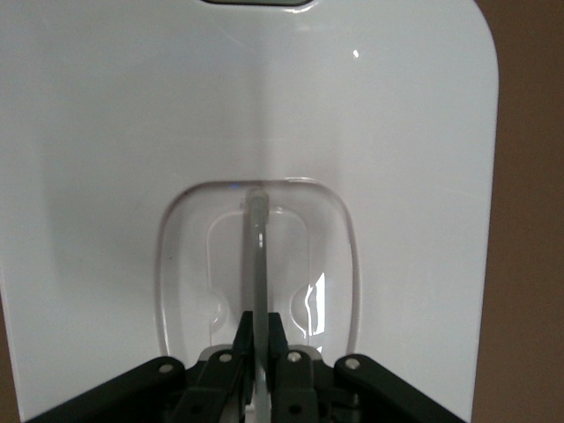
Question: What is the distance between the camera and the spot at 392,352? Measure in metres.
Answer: 0.172

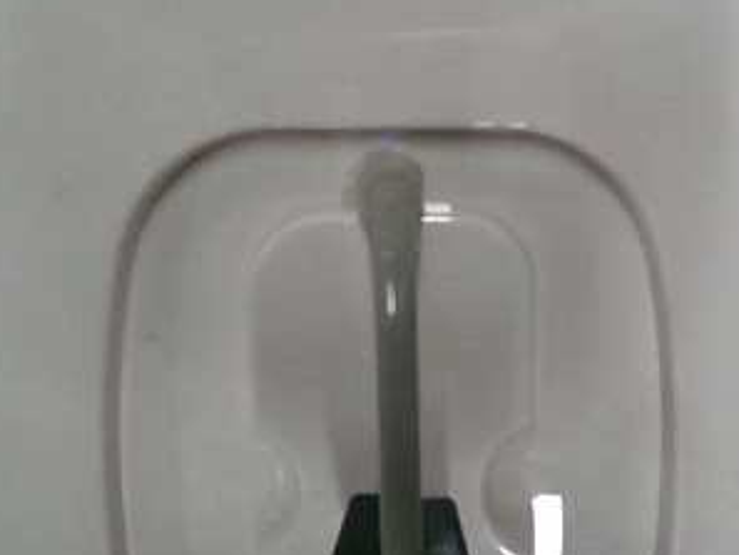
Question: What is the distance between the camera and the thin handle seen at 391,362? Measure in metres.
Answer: 0.157

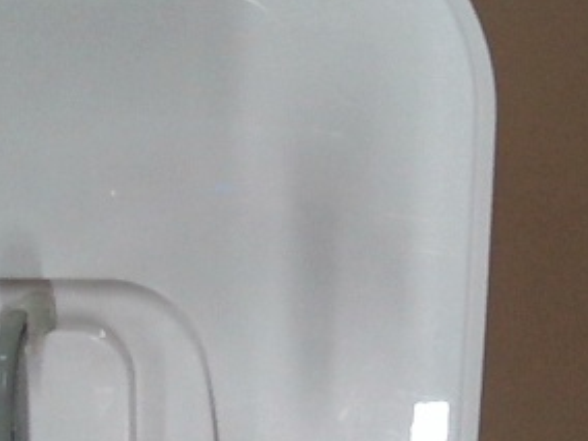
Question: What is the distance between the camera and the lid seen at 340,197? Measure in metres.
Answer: 0.208

